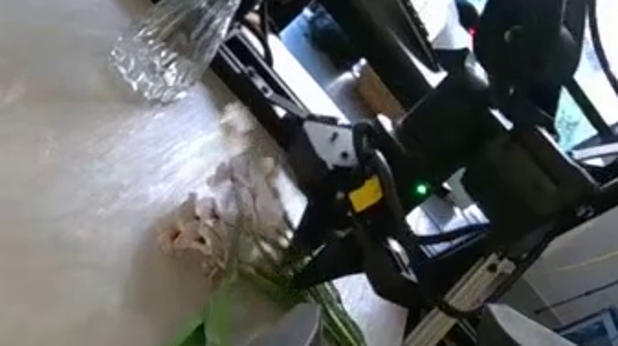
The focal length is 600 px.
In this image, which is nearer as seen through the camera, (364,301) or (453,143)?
(453,143)

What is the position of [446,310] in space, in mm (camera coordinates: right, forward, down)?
(135, 569, 135)

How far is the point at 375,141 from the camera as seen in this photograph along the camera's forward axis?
42.6 cm

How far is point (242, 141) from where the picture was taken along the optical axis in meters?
0.56

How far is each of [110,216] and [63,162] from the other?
0.05m

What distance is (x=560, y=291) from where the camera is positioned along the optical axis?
10.222ft

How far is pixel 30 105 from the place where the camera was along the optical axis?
39.6 cm

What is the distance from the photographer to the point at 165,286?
0.39m

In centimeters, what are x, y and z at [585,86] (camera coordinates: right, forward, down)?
(140.2, 300.3, -43.2)

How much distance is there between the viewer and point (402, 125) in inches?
16.70

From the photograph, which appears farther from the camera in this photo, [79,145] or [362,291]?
[362,291]

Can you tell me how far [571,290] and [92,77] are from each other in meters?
3.14

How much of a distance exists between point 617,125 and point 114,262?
310.0 centimetres

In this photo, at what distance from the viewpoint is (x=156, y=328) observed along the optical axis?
369 millimetres

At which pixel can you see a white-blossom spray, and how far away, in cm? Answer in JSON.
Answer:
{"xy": [217, 224], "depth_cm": 46.6}

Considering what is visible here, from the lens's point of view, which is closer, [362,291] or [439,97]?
[439,97]

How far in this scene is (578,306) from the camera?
3.07m

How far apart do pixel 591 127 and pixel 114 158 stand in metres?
3.06
